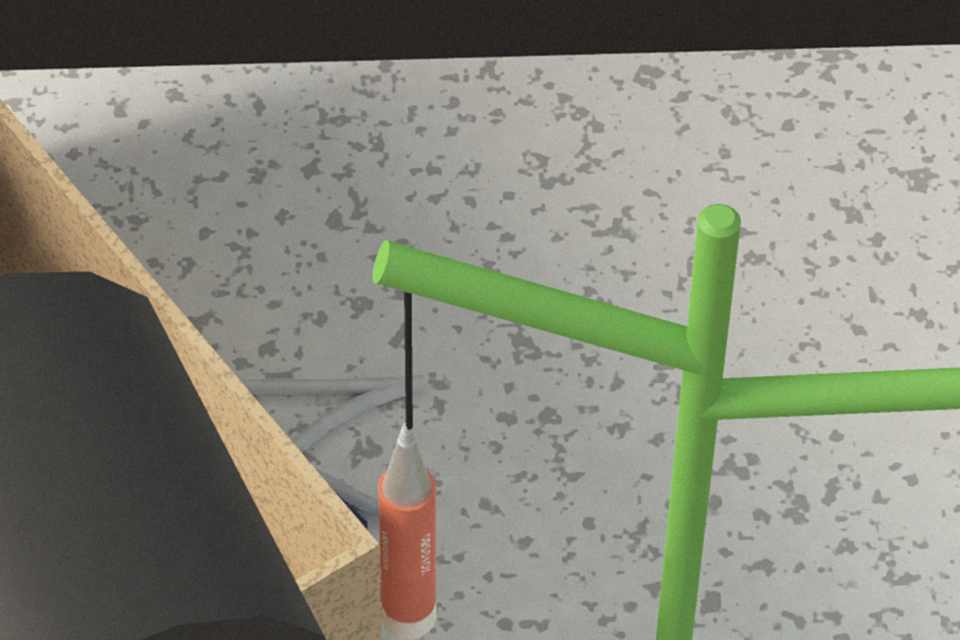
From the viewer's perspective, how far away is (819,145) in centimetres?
146.4

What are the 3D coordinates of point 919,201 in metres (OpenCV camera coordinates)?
(0.191, -0.052, 1.445)

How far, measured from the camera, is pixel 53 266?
1.214 metres

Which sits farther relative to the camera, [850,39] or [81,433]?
[850,39]

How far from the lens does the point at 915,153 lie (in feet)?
4.795

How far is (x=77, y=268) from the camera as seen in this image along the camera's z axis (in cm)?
118.9

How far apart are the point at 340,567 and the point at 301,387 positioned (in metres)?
0.314

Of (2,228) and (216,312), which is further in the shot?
(216,312)

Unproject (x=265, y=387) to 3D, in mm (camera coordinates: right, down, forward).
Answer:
(-89, 28, 1373)

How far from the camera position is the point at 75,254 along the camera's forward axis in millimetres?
1183

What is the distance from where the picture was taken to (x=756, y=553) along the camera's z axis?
52.48 inches

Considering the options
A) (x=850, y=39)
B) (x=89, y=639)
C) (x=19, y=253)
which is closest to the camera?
(x=89, y=639)

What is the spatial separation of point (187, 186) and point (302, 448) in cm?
15.2

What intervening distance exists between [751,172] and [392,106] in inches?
6.37

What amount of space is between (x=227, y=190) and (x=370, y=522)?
0.185 meters

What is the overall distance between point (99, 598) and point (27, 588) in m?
0.015

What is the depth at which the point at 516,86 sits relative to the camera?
1483 mm

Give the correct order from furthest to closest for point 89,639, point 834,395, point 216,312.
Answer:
1. point 216,312
2. point 834,395
3. point 89,639

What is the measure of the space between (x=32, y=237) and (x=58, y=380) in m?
0.527

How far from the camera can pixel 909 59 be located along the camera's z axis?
149.5 cm

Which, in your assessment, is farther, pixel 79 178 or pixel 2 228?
pixel 79 178

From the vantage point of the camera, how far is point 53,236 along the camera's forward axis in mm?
1195

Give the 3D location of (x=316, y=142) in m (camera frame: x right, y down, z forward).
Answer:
(-0.072, -0.078, 1.462)
